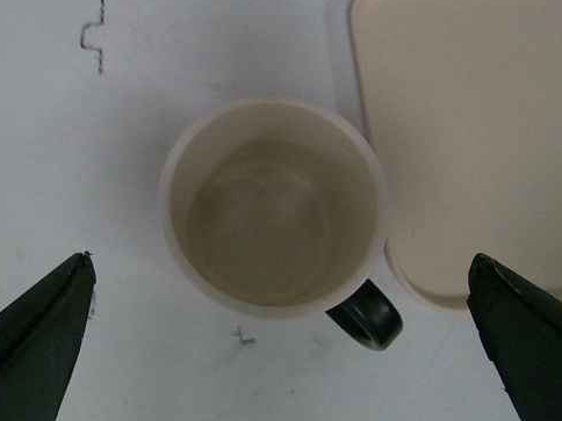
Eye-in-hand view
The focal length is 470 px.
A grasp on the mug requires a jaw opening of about 96 mm.
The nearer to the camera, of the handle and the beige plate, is the handle.
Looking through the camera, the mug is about 277 mm away.
